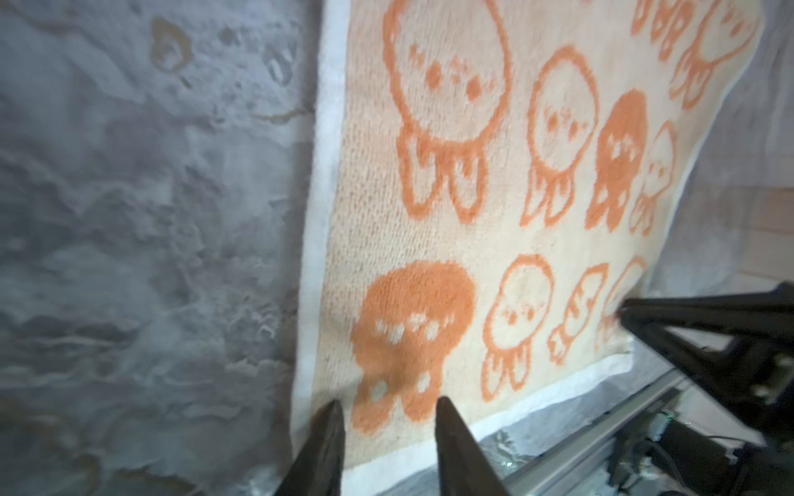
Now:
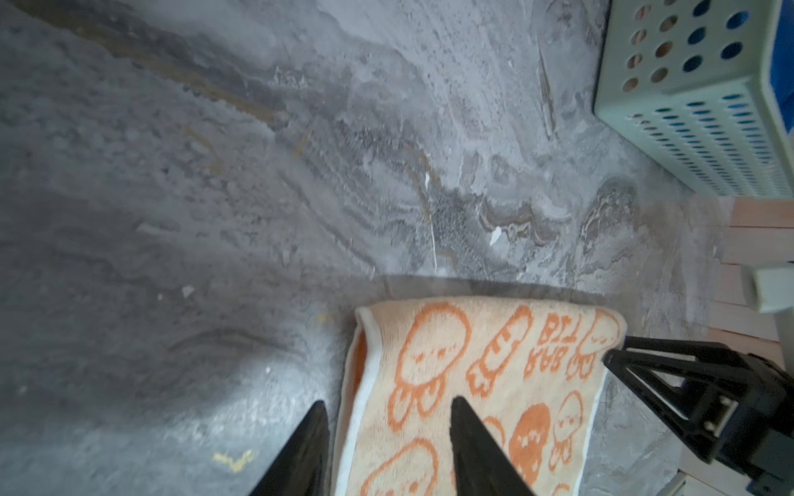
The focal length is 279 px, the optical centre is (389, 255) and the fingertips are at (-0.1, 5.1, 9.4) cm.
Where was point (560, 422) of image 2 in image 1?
[650, 165]
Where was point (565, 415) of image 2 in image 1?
[656, 158]
